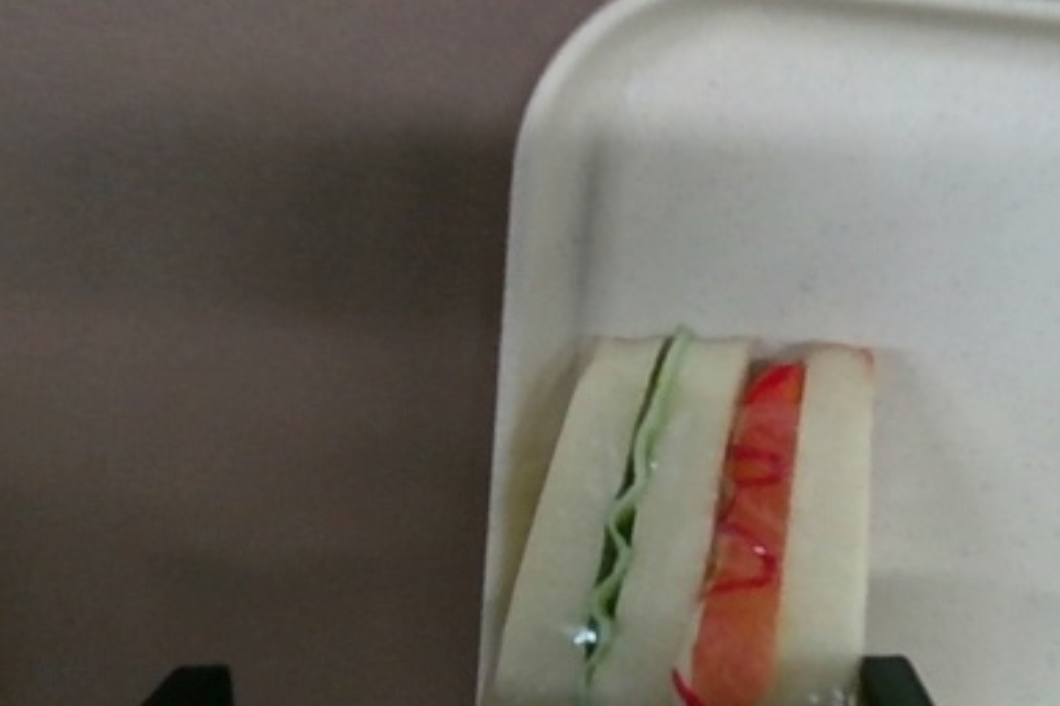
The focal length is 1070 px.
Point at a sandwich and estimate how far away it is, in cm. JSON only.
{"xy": [671, 644], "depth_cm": 14.5}
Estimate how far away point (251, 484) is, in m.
0.202
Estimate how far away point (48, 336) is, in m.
0.201
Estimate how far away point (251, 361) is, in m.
0.197
